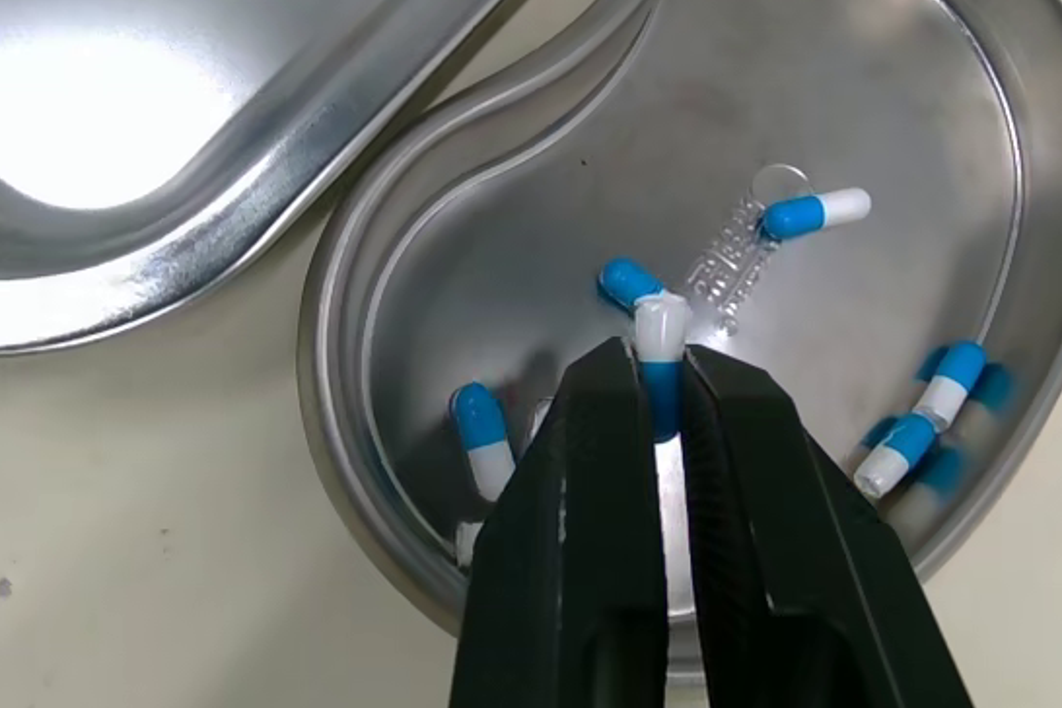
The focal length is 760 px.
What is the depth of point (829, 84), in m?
0.170
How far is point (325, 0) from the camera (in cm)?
14.7
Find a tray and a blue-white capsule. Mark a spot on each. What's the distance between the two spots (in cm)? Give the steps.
Tray: pixel (827, 18), depth ≈ 17.1 cm
Blue-white capsule: pixel (802, 216), depth ≈ 15.4 cm
Offset in the image plane ≈ 4.8 cm
Depth offset = 17.1 - 15.4 = 1.7 cm
Straight-line distance = √(offset in the image plane² + depth offset²) = √(4.8² + 1.7²) = 5.1 cm
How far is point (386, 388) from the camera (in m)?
0.131
